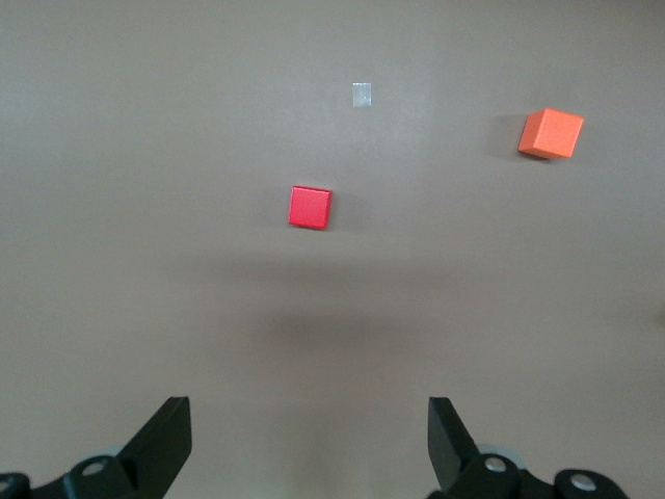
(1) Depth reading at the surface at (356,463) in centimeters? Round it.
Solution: The z-distance from the camera to the surface at (356,463) is 63 centimetres.
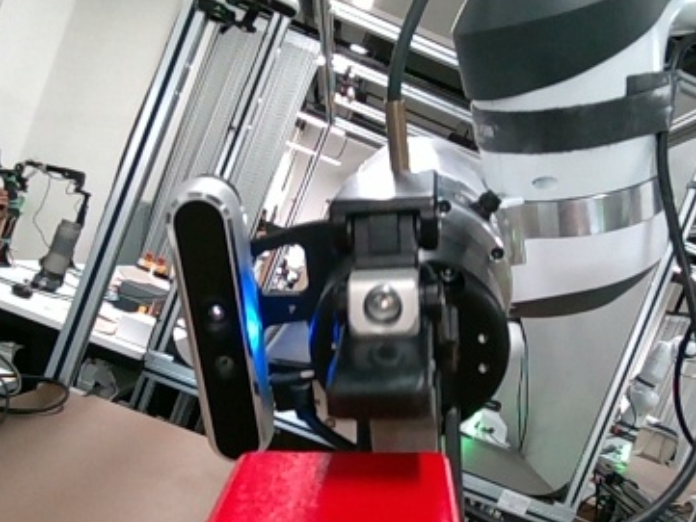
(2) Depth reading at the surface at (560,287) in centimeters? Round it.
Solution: The z-distance from the camera to the surface at (560,287) is 39 centimetres.
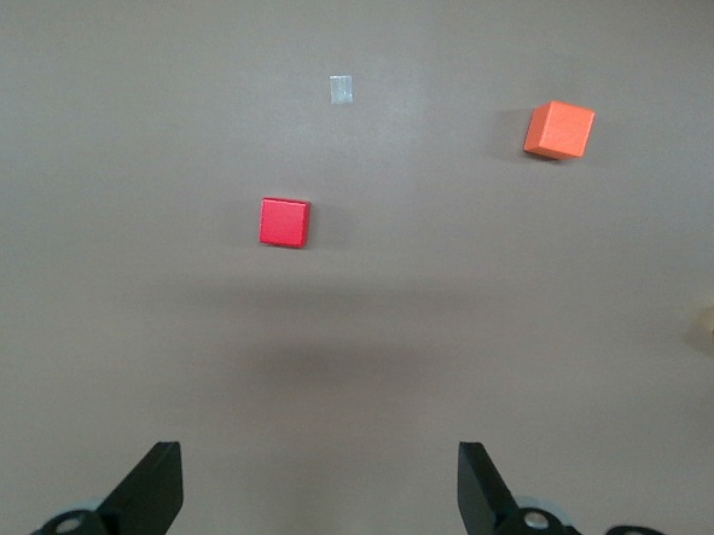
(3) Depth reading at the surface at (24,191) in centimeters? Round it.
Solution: The z-distance from the camera to the surface at (24,191) is 54 centimetres.
